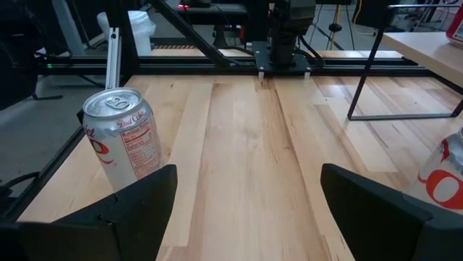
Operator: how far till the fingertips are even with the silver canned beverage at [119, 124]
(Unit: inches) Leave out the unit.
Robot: 4.1
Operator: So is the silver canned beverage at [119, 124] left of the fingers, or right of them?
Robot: left
